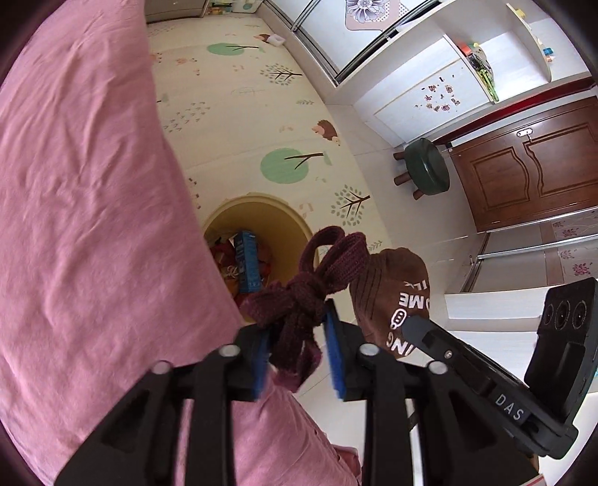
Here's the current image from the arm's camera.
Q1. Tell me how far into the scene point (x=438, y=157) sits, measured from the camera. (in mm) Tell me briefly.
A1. I'd estimate 1086 mm.

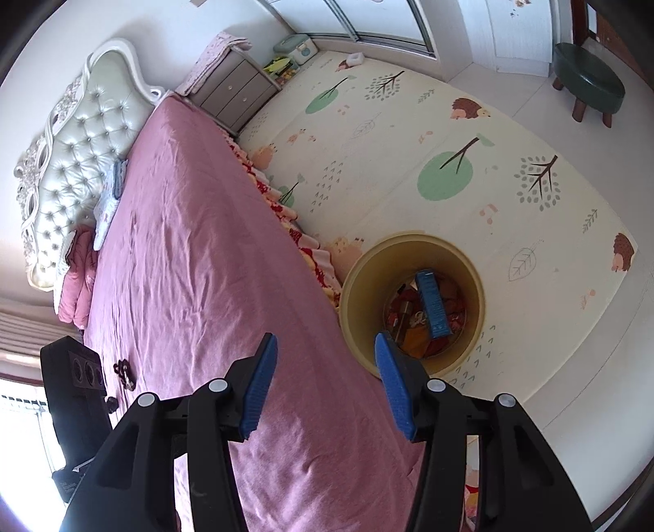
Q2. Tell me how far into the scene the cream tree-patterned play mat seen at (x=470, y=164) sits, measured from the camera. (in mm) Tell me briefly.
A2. I'd estimate 660 mm.

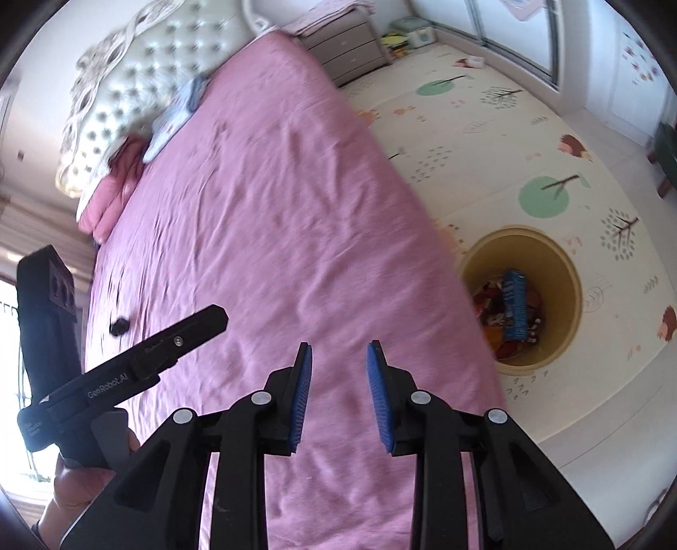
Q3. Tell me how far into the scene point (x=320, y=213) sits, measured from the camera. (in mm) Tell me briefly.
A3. I'd estimate 337 mm.

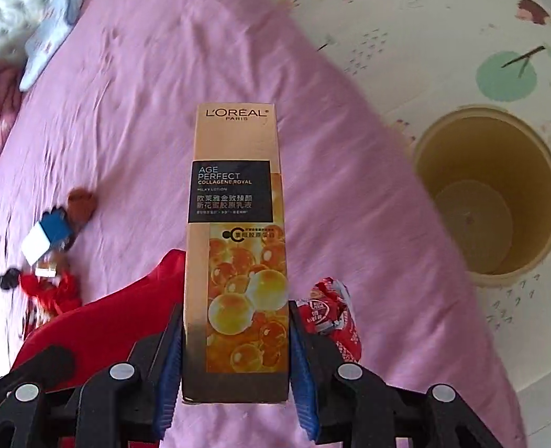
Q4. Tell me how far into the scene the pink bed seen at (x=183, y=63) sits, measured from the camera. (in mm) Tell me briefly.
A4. I'd estimate 423 mm.

